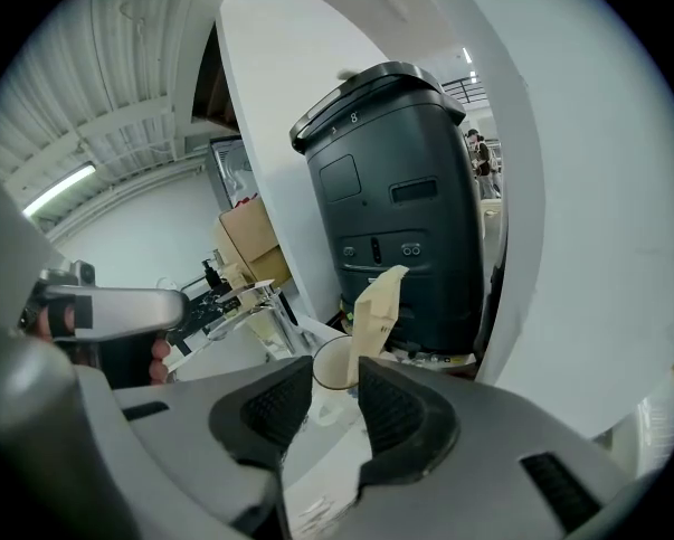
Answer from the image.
How far away from the viewer does point column 309, row 344 sit? [inches] Round it. 13
Could you estimate how far point column 277, row 206 is from the camera? [inches] Round it. 28
Does point column 274, row 139 lie beyond 10 inches of the camera? Yes or no? Yes
What's the distance from my viewpoint to point column 302, row 142? [inches] Round it. 21
Where along the depth axis is point column 366, row 276, counting from the camera? [inches] Round it. 24
What's the distance from my viewpoint to point column 255, row 164? [inches] Round it. 26
How far does point column 277, row 206 sit from point column 309, row 344? [inches] Round it. 25
Distance from point column 366, row 276 to point column 227, row 155? [inches] Round it. 64
